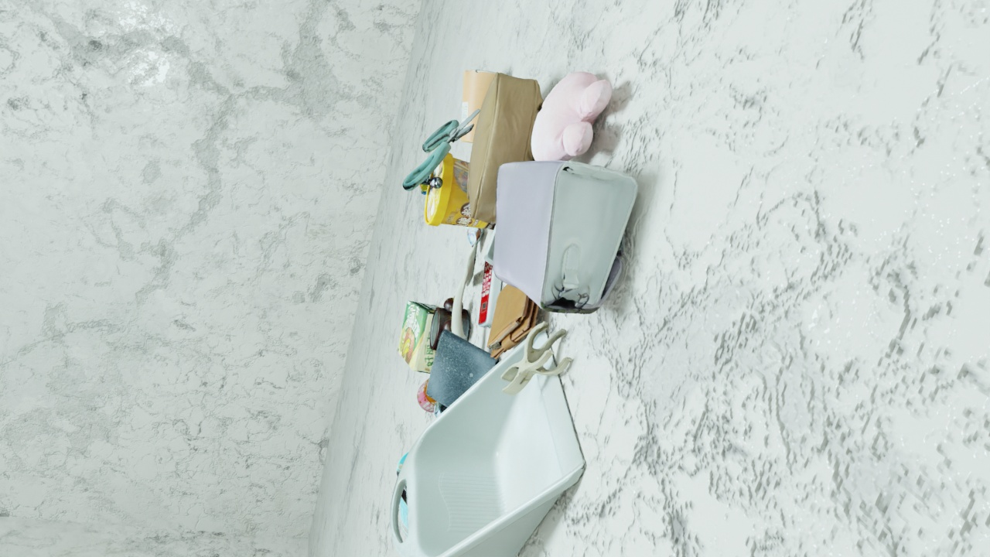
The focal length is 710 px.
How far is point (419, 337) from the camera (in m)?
1.364
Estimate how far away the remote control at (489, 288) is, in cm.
108.9
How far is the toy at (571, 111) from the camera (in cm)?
81.6
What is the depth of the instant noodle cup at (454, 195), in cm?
113.6
